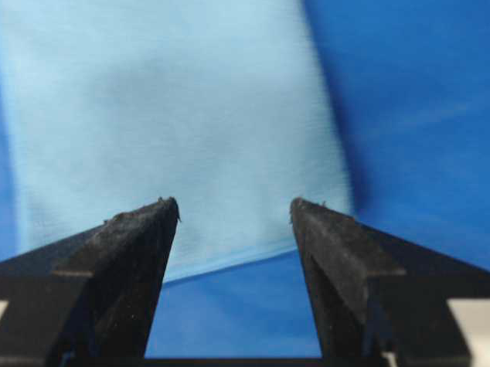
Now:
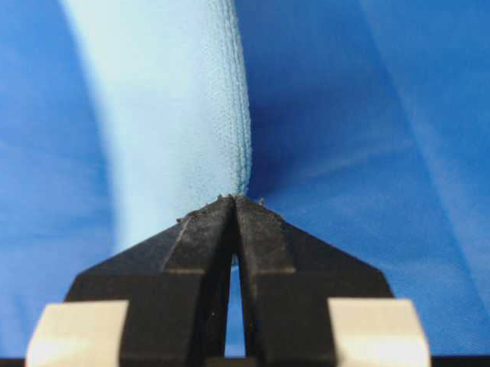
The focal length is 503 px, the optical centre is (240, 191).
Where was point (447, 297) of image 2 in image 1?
out of view
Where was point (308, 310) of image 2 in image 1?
on the gripper
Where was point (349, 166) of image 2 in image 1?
[456, 105]
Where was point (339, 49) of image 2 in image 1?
out of view
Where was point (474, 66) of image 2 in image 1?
out of view
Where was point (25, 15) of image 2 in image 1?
out of view
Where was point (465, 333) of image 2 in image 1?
out of view
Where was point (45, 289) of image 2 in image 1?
hidden
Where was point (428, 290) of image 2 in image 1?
out of view
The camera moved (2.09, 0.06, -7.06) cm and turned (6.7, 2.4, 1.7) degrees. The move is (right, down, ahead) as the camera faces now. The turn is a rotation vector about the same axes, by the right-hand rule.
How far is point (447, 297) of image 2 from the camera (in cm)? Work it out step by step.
Same point in image 1: out of view, so can't triangulate
Estimated depth ≈ 28.1 cm
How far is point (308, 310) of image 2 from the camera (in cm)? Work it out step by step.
Same point in image 1: it moves with the camera, so can't triangulate
Estimated depth ≈ 7.6 cm
